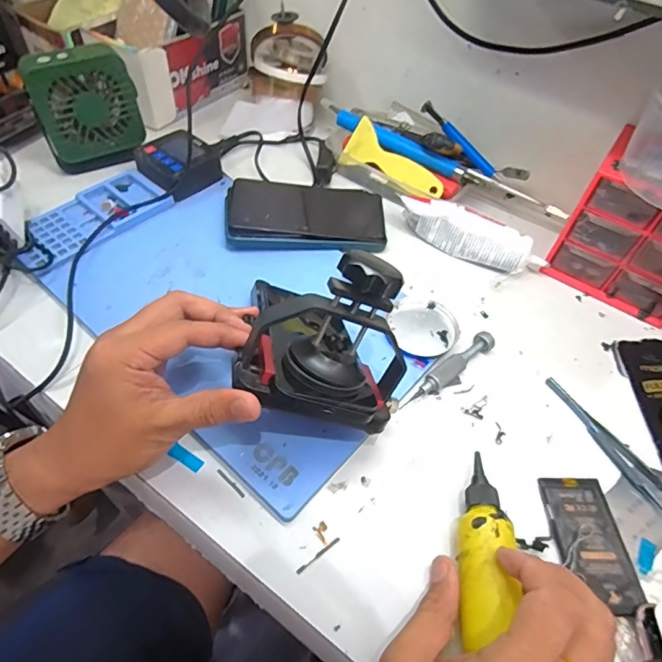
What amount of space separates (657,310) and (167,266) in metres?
0.461

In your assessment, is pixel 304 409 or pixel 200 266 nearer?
pixel 304 409

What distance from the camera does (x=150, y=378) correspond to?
0.940 ft

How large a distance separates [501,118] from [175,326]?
1.393 ft

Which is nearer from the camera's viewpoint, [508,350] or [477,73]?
[508,350]

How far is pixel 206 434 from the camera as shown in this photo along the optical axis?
1.118 ft

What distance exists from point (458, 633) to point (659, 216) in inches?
14.28

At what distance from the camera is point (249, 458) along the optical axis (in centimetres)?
33.2

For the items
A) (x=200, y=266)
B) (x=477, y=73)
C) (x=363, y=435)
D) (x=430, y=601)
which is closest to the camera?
(x=430, y=601)

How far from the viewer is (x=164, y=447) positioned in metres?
0.296

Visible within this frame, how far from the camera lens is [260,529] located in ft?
1.022

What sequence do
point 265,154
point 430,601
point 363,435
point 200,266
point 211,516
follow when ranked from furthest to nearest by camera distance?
1. point 265,154
2. point 200,266
3. point 363,435
4. point 211,516
5. point 430,601

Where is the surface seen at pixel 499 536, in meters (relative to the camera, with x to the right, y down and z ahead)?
(0.102, 0.125, 0.285)

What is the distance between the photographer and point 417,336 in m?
0.406

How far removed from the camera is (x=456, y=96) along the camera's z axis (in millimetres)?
521

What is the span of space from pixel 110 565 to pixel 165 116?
0.509 metres

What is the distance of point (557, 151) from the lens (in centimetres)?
50.3

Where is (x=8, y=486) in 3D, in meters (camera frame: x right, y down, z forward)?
(-0.192, 0.093, 0.281)

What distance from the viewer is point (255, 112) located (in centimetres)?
56.3

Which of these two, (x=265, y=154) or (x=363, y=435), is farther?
(x=265, y=154)

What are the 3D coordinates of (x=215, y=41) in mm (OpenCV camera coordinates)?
(-144, -360, 586)

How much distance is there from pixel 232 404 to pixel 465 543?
0.166 metres

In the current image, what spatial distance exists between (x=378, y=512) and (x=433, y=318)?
176mm
